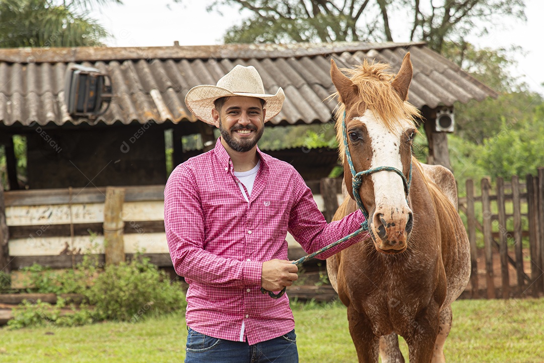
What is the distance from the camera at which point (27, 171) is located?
841cm

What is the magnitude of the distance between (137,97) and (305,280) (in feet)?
11.6

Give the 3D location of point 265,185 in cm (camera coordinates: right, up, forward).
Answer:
(-3, -2, 250)

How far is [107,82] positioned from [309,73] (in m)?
3.04

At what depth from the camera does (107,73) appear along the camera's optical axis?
7824 mm

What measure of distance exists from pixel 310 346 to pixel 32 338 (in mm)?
3230

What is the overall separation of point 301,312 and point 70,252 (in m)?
3.30

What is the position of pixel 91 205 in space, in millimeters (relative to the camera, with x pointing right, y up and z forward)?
(-2515, -334, 7273)

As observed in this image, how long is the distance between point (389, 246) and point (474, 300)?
5821 millimetres

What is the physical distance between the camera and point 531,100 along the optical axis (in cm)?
2366

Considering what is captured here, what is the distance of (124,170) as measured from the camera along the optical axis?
8578 mm

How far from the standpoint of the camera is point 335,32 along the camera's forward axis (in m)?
16.4

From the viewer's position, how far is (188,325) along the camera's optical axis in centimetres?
241

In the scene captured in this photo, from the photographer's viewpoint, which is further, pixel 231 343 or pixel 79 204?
pixel 79 204

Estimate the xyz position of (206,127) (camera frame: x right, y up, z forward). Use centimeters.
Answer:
(-95, 78, 760)

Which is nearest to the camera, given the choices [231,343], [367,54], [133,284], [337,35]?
[231,343]

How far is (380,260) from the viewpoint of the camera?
299cm

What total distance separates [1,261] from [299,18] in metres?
12.6

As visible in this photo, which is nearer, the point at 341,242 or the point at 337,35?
the point at 341,242

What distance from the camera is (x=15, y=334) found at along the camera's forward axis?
245 inches

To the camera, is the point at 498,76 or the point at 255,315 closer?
the point at 255,315

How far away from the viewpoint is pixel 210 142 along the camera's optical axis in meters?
7.51

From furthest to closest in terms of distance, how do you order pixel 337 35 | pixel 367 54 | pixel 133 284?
pixel 337 35, pixel 367 54, pixel 133 284
